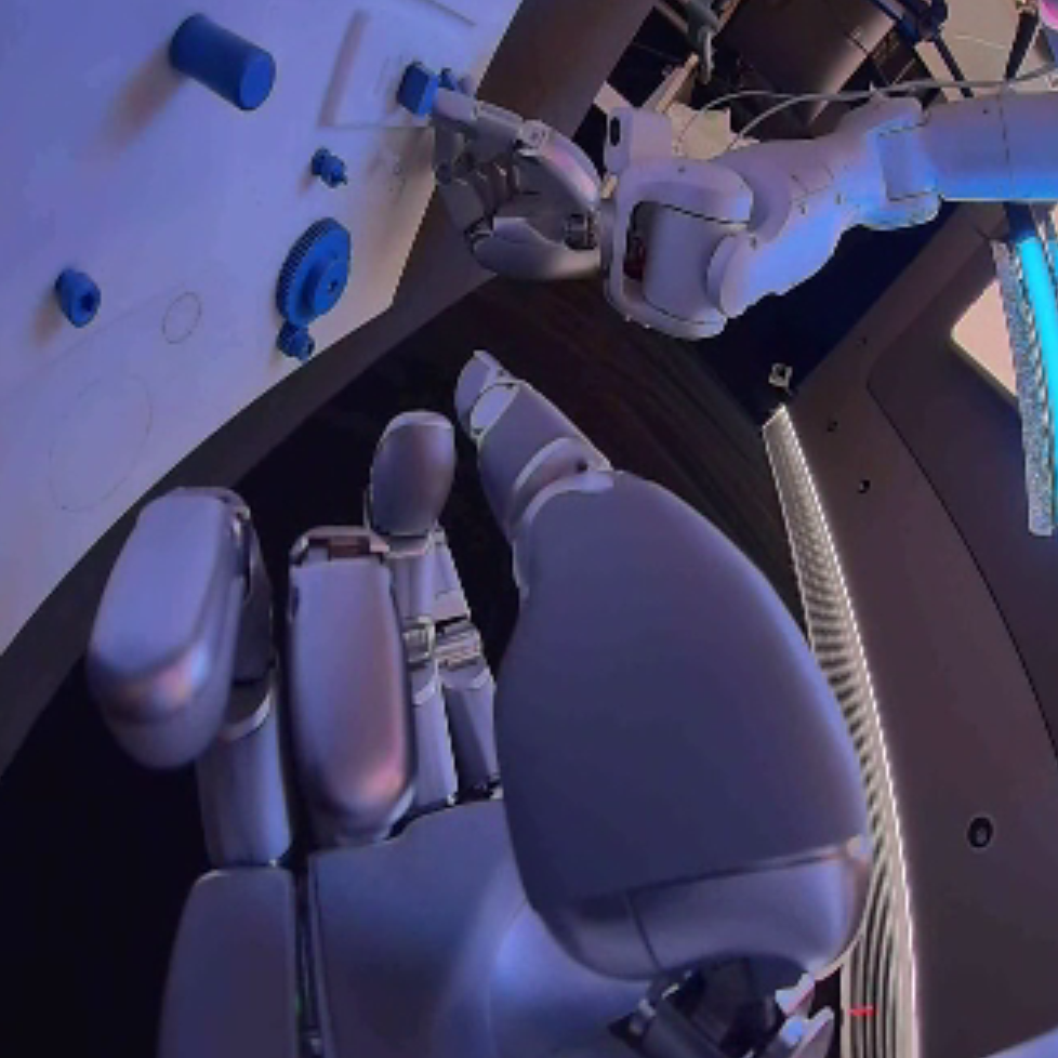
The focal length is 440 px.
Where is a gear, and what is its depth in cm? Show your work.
Position in the image: (316, 270)
Edge pixels: (292, 321), (340, 226)
Apparent size = sqrt((340 - 292)**2 + (321 - 226)**2) = 106 px
Actual size ~ 5.8 cm
Depth = focal length * actual size / apparent size = 440 * 5.8 / 106 = 24.1 cm
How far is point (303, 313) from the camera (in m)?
0.246
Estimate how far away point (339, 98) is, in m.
0.165
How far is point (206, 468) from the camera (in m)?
0.267
